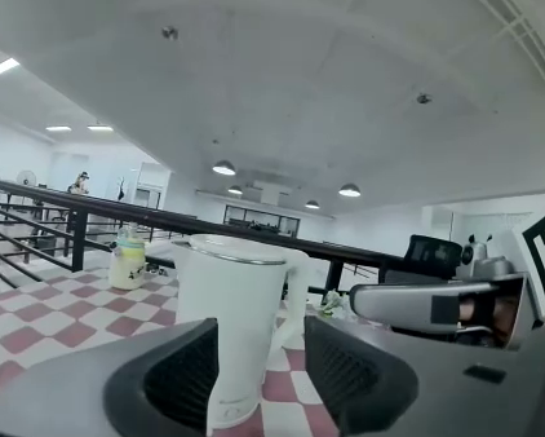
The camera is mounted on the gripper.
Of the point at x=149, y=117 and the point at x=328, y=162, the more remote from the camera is the point at x=328, y=162.
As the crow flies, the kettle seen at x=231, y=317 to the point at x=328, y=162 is 5.26 m.
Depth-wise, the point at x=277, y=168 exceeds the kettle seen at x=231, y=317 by 5.81 m.
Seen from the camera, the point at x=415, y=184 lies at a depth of 4.34 m.
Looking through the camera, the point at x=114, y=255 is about 0.49 m away.
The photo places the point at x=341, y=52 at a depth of 2.13 m.
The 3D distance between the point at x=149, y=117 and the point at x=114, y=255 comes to 3.49 m.
